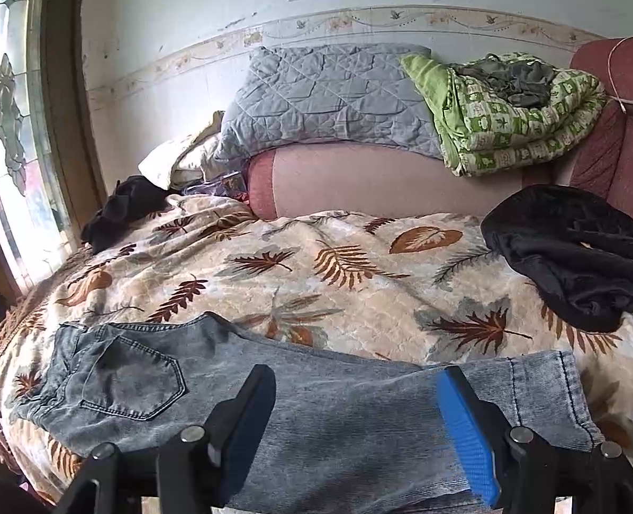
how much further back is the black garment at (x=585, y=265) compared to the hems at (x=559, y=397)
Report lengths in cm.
19.0 cm.
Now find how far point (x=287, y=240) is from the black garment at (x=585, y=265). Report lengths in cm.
57.4 cm.
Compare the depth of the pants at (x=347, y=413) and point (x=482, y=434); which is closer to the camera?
Point (x=482, y=434).
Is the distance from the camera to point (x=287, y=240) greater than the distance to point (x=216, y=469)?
Yes.
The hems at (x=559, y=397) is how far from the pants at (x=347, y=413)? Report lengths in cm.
19.1 cm.
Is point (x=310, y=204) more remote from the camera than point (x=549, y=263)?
Yes.
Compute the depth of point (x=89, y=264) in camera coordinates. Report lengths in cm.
73.3 cm.
